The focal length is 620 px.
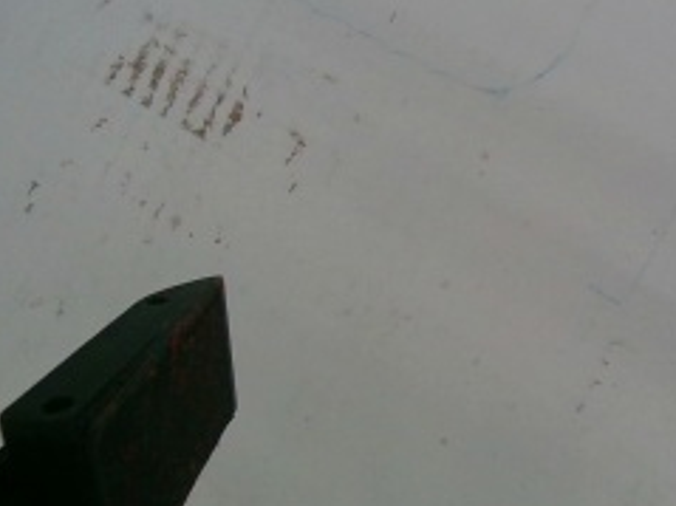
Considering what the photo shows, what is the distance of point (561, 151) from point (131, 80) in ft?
0.604

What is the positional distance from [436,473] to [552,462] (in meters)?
0.043

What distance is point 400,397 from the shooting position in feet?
0.759

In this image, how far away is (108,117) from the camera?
0.282 m

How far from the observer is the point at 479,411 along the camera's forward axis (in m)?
0.222

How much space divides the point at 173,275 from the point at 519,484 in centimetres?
15.9

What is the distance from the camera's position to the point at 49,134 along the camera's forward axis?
28.9 cm

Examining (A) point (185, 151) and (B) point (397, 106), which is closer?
(B) point (397, 106)

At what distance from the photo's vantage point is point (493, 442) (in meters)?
0.219

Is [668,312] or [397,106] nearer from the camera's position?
[668,312]

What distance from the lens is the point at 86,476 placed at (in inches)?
2.58

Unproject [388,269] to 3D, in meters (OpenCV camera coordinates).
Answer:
(0.021, 0.007, 0.239)

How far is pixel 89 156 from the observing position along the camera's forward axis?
28.2 cm

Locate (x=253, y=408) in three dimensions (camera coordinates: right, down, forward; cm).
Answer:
(-3.2, 6.1, 24.7)

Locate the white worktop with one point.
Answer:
(470, 216)

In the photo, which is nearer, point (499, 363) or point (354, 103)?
point (499, 363)

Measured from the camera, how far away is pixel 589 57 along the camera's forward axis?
8.98 inches

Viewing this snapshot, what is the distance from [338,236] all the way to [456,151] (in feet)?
0.188
